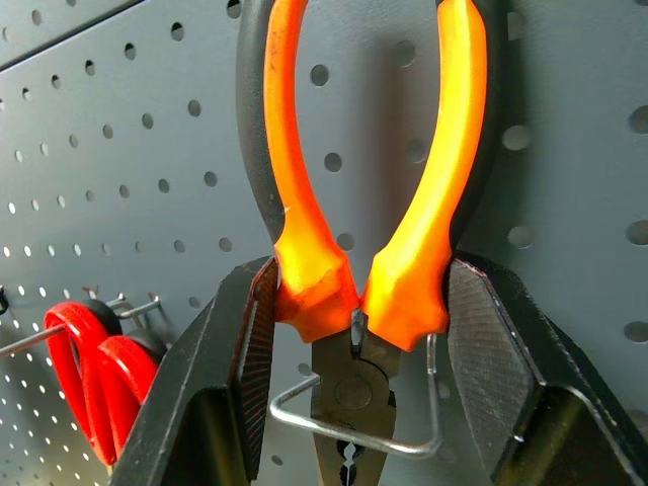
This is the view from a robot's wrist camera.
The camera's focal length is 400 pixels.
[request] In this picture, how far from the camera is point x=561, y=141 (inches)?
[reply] 3.4 in
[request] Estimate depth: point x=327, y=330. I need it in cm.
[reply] 9.0 cm
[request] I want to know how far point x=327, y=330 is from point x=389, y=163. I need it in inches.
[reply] 1.9 in
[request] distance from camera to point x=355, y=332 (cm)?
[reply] 9.2 cm
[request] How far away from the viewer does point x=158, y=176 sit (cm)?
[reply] 14.6 cm
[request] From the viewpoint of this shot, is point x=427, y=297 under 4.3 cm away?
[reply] no
